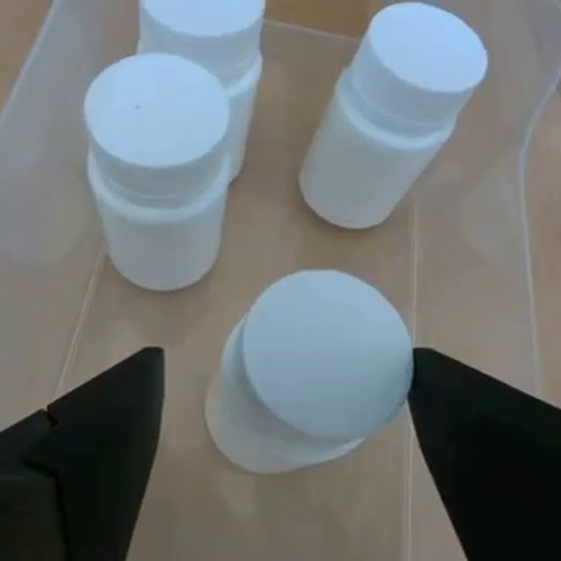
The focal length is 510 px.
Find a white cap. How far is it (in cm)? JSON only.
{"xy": [418, 64], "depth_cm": 14.2}
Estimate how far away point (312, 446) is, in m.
0.099
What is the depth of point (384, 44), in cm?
14.4
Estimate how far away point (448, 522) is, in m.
0.161
